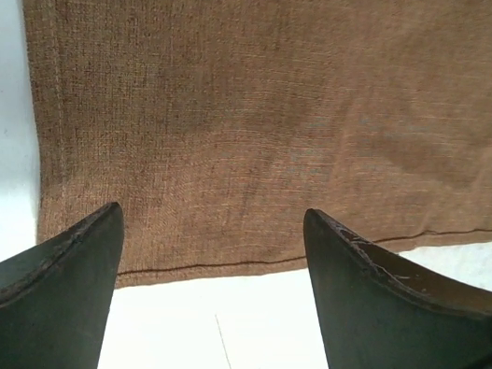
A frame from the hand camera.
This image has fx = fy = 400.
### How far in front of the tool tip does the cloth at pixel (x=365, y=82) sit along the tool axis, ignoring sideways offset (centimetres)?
The axial distance from the jaws to the cloth at pixel (x=365, y=82) is 8.1 cm.

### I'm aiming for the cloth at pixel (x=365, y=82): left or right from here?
Relative to the gripper, the cloth at pixel (x=365, y=82) is on the right.

